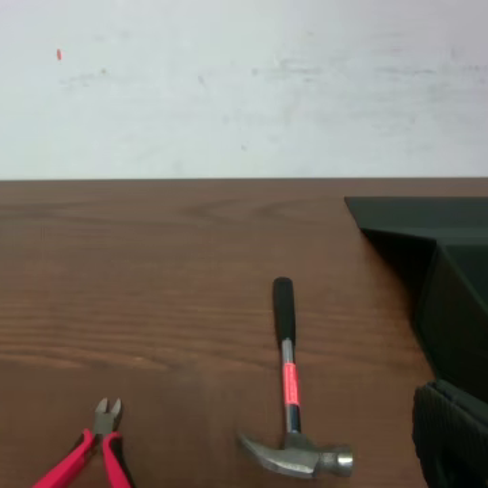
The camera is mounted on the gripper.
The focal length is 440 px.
Report the pliers at <84, 446>'s offset above or below the gripper's aim line in the gripper frame. Answer in a sentence.

The tool-frame vertical offset from the gripper line to the pliers at <84, 446> comes out to 14.7 centimetres down.

For the next grasp on the pliers at <84, 446>, shift left or shift right? Answer in a sentence.

The pliers at <84, 446> are positioned to the gripper's left.

In the direction the gripper is pointing, how far off is the pliers at <84, 446>? Answer in a sentence.

The gripper's remaining advance to be level with the pliers at <84, 446> is 10.7 centimetres.

